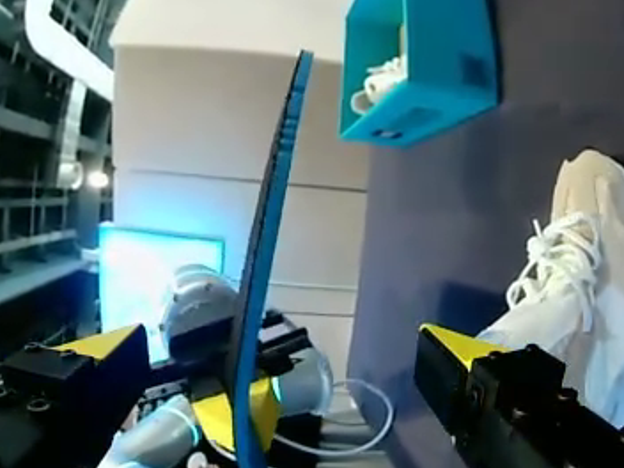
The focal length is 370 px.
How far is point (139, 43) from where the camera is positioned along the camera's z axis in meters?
1.491

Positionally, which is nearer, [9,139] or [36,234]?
[9,139]

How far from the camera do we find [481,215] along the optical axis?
48.2 centimetres

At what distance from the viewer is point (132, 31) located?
1493 mm

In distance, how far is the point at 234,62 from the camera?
5.322 ft

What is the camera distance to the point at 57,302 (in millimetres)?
6046

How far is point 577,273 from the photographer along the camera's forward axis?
8.28 inches

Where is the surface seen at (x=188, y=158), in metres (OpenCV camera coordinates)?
(-0.663, -0.401, 1.908)

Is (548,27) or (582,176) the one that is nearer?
(582,176)

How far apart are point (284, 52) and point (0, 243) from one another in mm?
5962

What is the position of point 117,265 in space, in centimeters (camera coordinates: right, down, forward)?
(-93.6, 16.9, 164.1)

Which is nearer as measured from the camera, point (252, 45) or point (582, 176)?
point (582, 176)

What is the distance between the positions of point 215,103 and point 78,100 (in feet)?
17.646

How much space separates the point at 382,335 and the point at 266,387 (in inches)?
26.28

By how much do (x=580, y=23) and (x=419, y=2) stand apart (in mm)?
219

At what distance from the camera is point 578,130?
0.296 meters

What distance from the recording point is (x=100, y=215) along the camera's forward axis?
20.708 feet

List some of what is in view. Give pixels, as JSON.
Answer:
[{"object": "insole", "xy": [266, 272]}]
